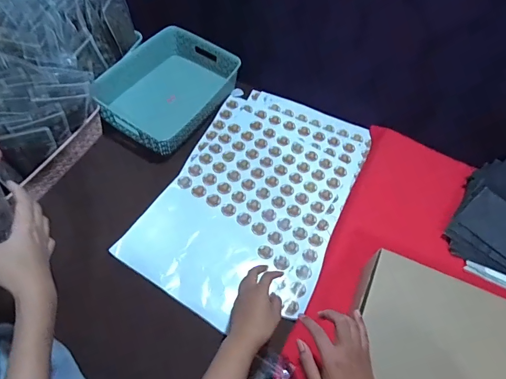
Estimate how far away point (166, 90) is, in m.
0.834
